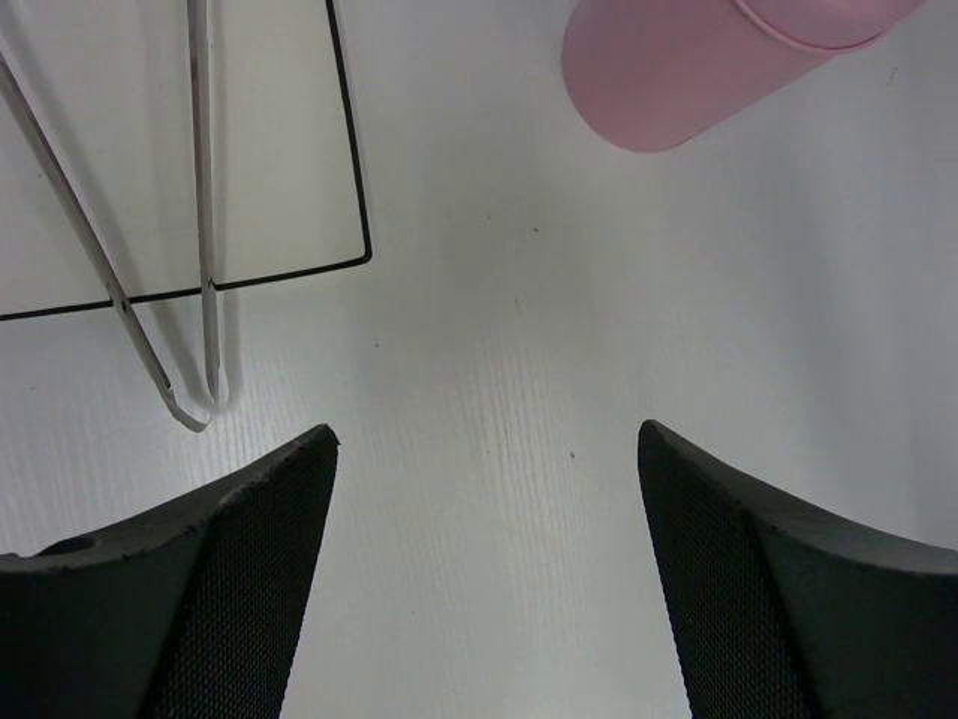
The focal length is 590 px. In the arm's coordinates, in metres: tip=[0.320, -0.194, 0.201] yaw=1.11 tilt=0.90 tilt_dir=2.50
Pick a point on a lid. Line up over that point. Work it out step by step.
Lid: pixel (827, 33)
Going straight down, the gripper lands at: (408, 396)
Offset right in the image ~ 0.135 m
Offset up in the image ~ 0.136 m
Image right, in the arm's axes = (cos(yaw), sin(yaw)) = (cos(1.11), sin(1.11)) = (0.445, 0.896)
Image up, in the arm's axes = (-sin(yaw), cos(yaw)) = (-0.896, 0.445)
Move = offset right * image right + offset up * image up = 0.135 * (0.445, 0.896) + 0.136 * (-0.896, 0.445) = (-0.062, 0.181) m
New position = tip + move = (0.320, -0.194) + (-0.062, 0.181) = (0.258, -0.013) m
Length of the move = sqrt((-0.062)**2 + 0.181**2) = 0.191 m
Lined up to begin with (within 0.02 m)? 0.191 >= 0.02, so no
